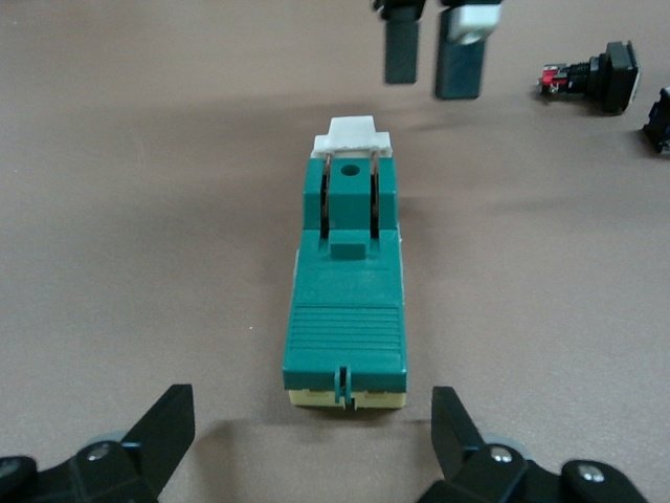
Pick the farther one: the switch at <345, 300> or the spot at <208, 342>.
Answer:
the spot at <208, 342>
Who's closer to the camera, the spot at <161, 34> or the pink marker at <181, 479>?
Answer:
not in view
